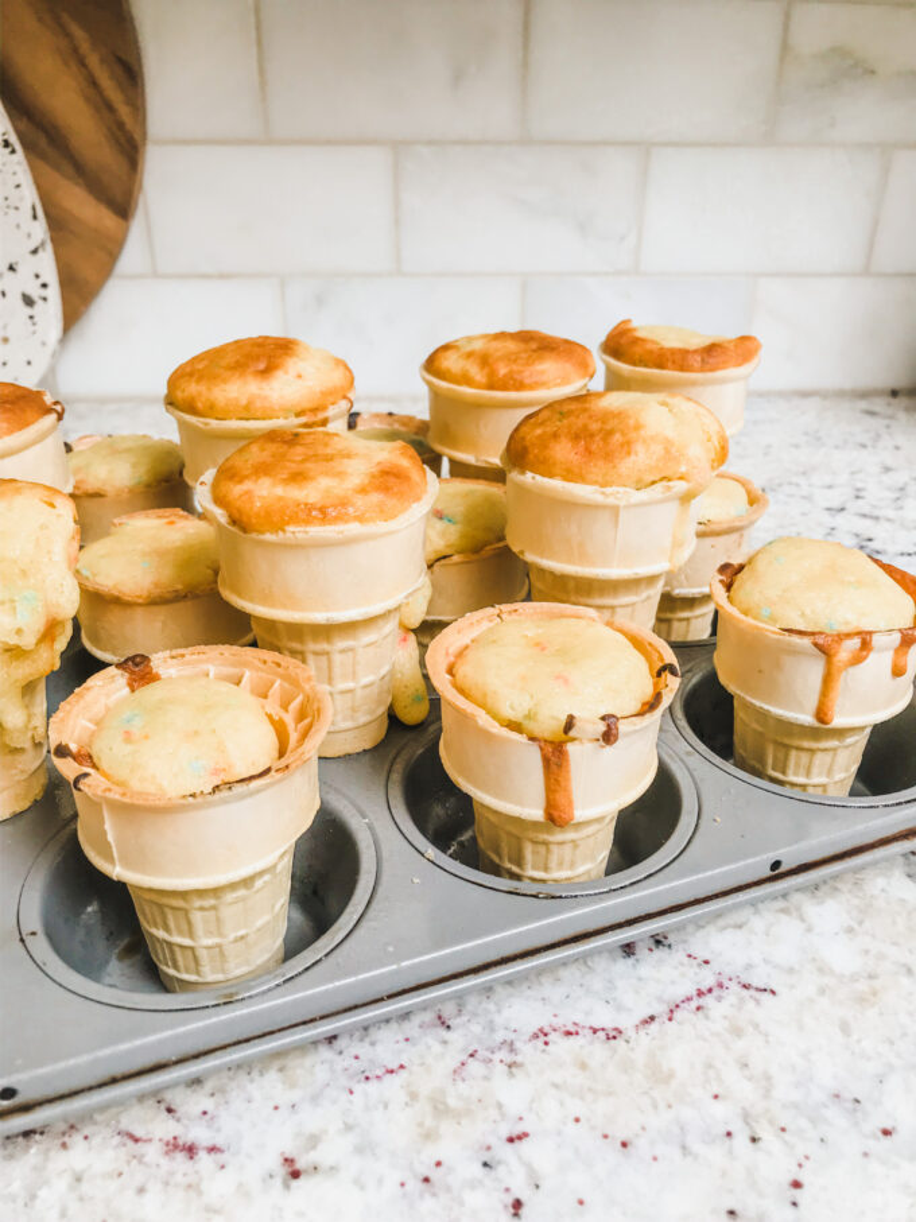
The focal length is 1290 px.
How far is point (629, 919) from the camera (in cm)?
30.9
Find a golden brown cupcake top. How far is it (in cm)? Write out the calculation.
Pixel: (618, 439)
Endpoints: (508, 442), (726, 439)
Apparent size = √((726 − 508)² + (442 − 439)²) = 218 px
True size ≈ 5.9 cm
Distance from the camera = focal length × true size ÷ apparent size = 1290 × 5.9 ÷ 218 = 34.9 cm
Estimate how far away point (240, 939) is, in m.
0.298
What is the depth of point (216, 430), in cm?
37.6
